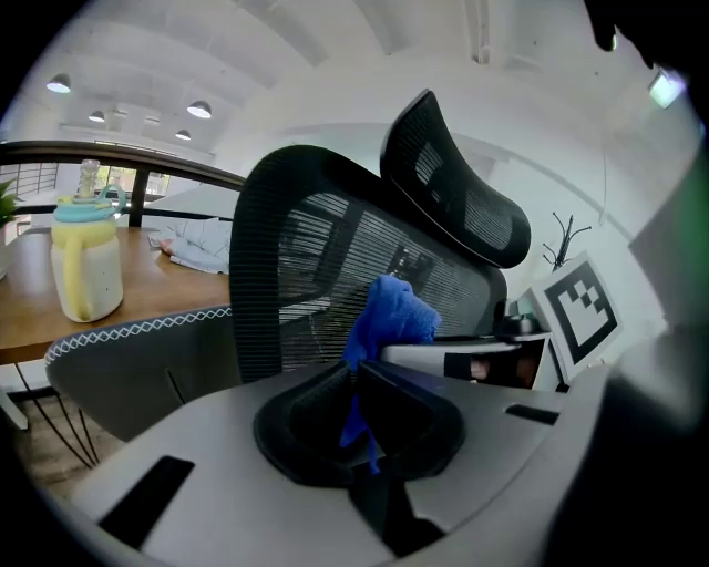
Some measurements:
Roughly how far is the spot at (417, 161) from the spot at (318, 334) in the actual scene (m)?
0.202

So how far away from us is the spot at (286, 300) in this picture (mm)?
138

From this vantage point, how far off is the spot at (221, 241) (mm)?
388

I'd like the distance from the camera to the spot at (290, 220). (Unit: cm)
13.0

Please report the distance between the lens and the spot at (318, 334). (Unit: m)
0.159

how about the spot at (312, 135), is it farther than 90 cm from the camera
Yep.

